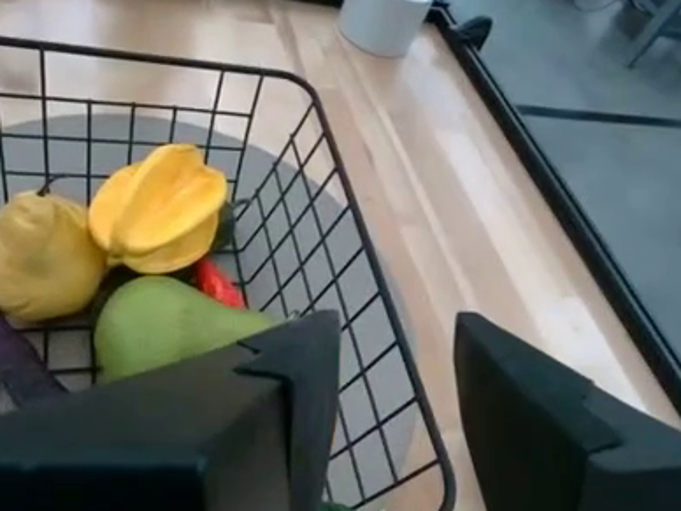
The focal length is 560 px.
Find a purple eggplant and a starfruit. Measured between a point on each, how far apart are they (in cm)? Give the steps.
Purple eggplant: at (11, 362), depth ≈ 29.3 cm
Starfruit: at (155, 204), depth ≈ 32.9 cm
Offset in the image plane ≈ 10.8 cm
Depth offset = 32.9 - 29.3 = 3.6 cm
Straight-line distance = √(offset in the image plane² + depth offset²) = √(10.8² + 3.6²) = 11.4 cm
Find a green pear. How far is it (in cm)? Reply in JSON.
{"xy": [169, 327], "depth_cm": 28.0}
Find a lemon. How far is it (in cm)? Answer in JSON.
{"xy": [37, 257], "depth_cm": 29.6}
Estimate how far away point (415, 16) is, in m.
0.641
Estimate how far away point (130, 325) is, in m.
0.277
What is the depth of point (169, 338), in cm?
27.8
